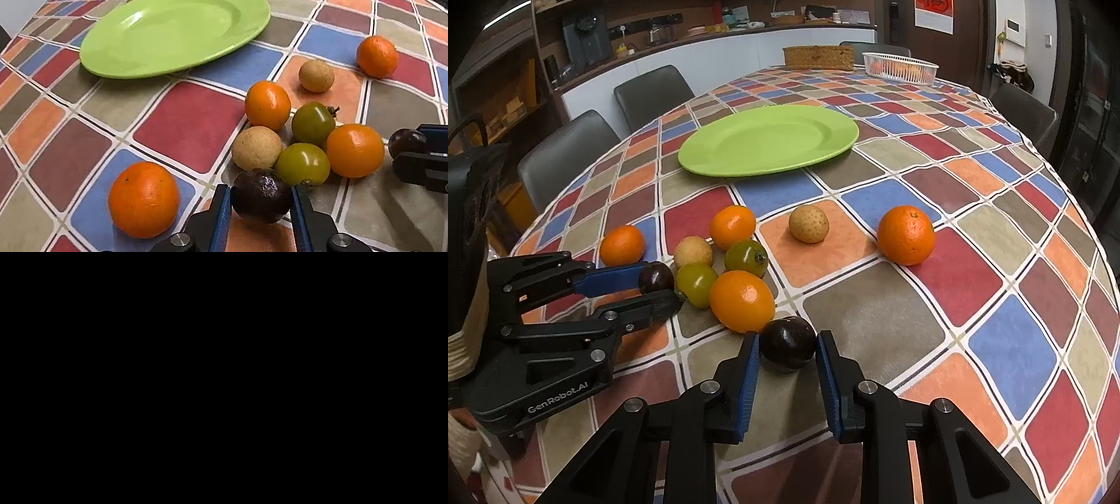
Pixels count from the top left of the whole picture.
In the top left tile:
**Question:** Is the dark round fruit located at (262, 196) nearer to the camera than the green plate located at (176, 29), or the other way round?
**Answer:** The dark round fruit.

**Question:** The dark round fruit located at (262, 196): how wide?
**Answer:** Approximately 3 centimeters.

